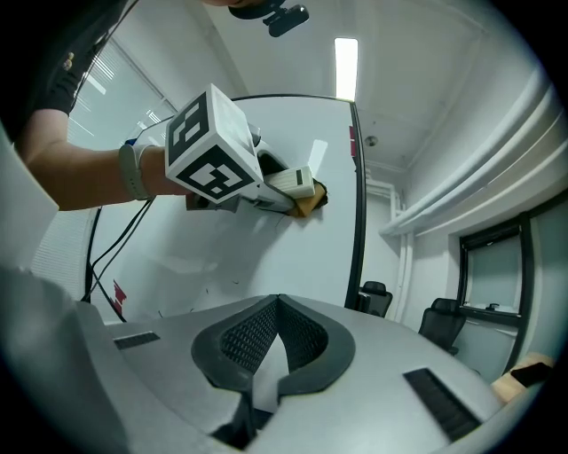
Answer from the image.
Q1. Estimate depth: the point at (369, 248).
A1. About 73.8in.

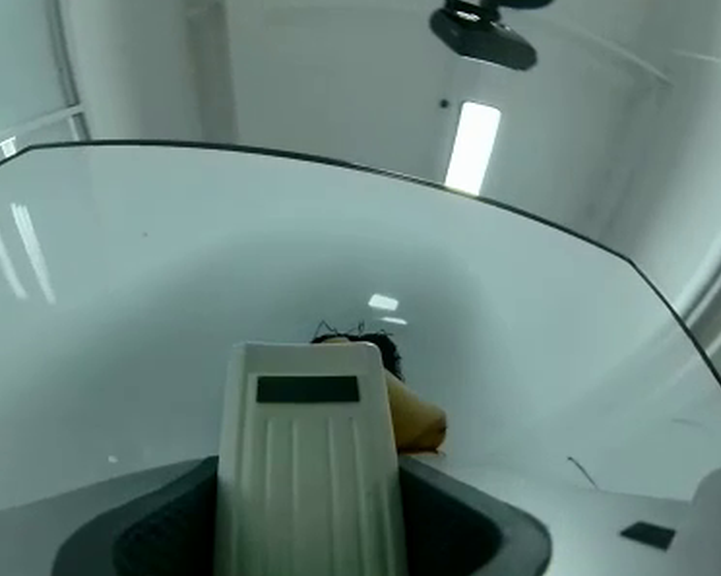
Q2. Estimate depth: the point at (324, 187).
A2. About 12.1in.

